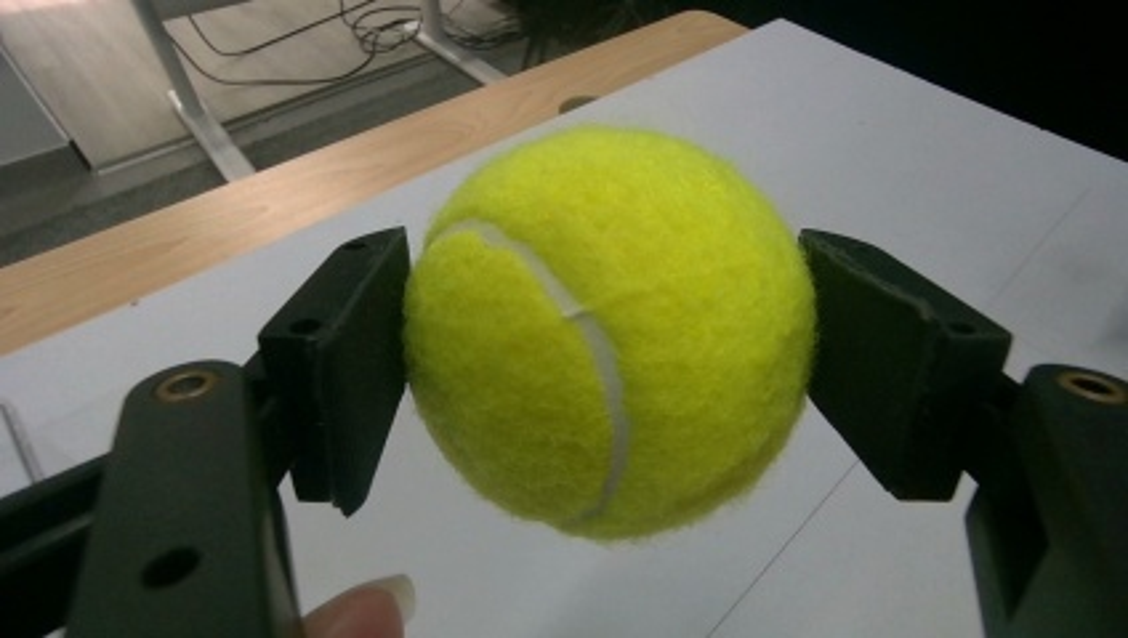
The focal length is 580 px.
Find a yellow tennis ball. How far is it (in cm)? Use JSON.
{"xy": [610, 325], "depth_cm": 7.9}
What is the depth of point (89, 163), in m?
1.459
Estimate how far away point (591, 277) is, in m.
0.080
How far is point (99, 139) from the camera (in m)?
1.543
